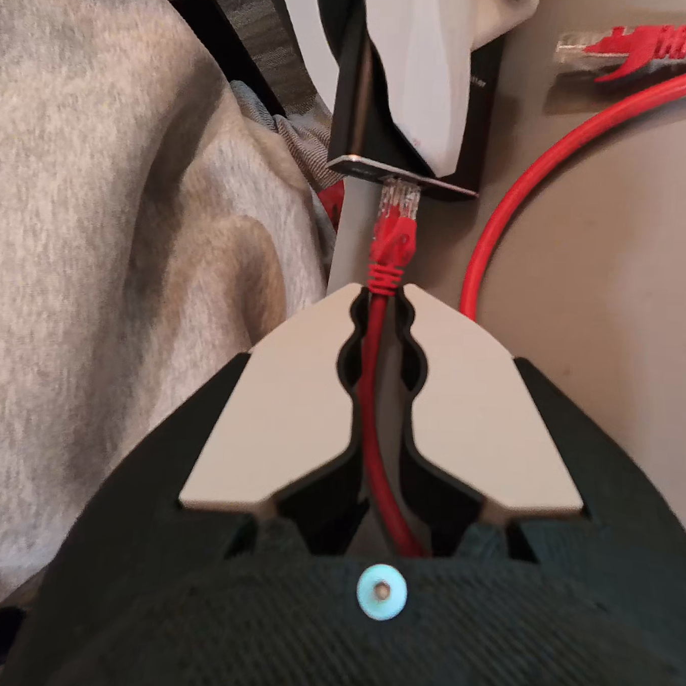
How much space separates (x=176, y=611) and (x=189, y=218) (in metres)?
0.22

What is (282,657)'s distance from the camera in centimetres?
4.9

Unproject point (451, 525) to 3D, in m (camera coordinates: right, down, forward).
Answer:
(0.020, 0.032, 0.073)

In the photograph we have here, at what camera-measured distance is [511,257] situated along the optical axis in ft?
0.44

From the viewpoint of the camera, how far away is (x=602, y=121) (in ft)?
0.38

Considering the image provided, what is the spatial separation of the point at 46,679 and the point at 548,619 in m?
0.06

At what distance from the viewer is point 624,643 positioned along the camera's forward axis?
46 millimetres

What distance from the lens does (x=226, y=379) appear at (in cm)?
9.2

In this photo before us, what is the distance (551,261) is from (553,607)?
107 mm

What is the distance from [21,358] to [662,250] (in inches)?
8.67

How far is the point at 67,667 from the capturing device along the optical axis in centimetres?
5.2

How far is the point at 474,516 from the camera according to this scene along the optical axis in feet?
0.22

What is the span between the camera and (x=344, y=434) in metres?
0.08

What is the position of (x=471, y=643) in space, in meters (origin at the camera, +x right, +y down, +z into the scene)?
(0.015, 0.034, 0.048)

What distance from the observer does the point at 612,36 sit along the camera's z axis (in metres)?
0.11

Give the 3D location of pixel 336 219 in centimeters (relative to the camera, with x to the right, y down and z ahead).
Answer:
(-0.2, -8.5, 27.1)
